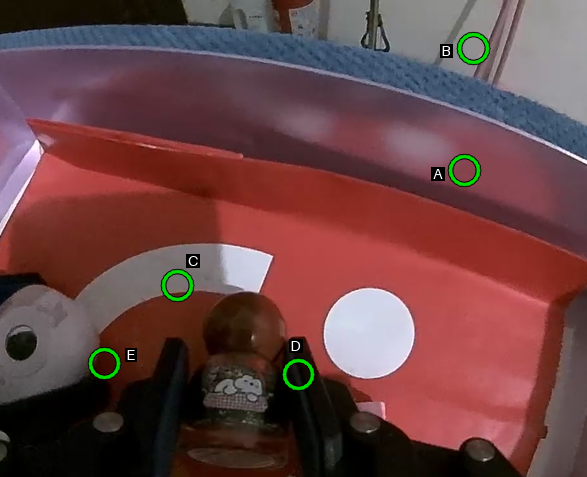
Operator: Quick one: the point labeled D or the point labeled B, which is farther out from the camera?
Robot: point labeled B
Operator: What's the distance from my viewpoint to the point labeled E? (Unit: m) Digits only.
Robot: 0.134
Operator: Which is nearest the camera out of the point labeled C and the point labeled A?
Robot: point labeled A
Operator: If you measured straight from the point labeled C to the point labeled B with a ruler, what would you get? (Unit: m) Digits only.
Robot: 1.186
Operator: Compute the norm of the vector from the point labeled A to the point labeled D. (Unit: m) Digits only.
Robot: 0.075
